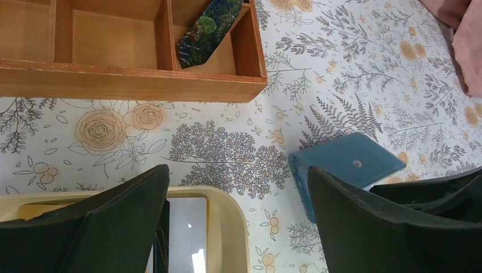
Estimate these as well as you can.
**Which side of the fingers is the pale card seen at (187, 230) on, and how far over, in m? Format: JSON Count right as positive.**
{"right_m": -0.044}

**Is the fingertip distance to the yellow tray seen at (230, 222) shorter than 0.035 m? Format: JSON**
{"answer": false}

